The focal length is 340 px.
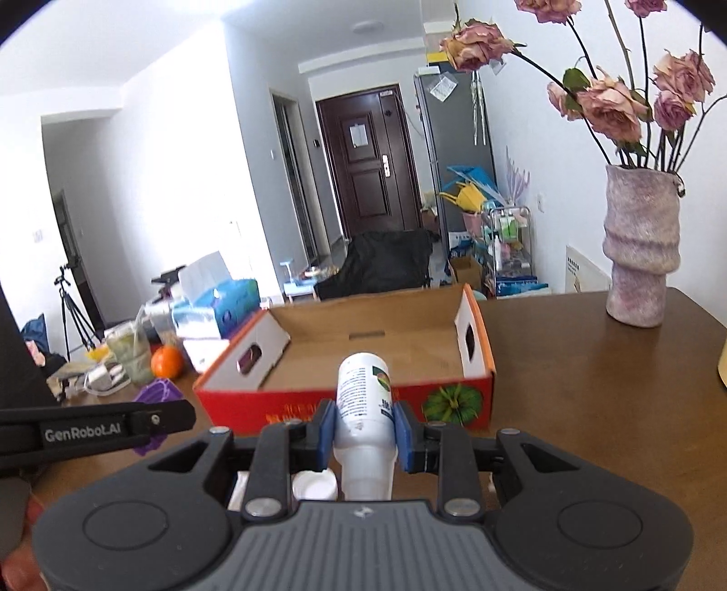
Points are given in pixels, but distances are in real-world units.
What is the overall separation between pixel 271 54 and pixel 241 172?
1.793 m

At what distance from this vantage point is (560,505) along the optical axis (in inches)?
2.00

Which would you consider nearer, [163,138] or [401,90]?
[163,138]

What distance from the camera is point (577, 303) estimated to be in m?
0.504

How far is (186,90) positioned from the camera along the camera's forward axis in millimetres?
2114

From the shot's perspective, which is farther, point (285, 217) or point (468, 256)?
point (285, 217)

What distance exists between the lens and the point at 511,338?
0.457m

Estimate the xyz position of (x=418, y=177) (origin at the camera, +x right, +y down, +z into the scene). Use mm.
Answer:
(722, -2053, 4255)

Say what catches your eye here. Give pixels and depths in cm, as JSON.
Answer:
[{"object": "ribbed mauve vase", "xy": [642, 245], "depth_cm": 34.1}, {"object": "white cylindrical plastic bottle", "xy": [363, 400], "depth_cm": 13.0}]

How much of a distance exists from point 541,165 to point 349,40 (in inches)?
127.33

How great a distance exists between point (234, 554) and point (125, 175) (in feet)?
12.703

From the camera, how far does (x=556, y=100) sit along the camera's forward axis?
35.5cm

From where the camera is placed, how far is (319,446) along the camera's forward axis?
0.092 metres

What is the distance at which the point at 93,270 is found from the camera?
3208 millimetres

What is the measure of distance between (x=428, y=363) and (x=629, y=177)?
0.391 meters

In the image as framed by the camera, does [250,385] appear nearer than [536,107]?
Yes

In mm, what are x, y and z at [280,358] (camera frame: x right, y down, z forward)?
(-135, 47, 527)

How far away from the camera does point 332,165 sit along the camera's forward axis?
436.6 cm
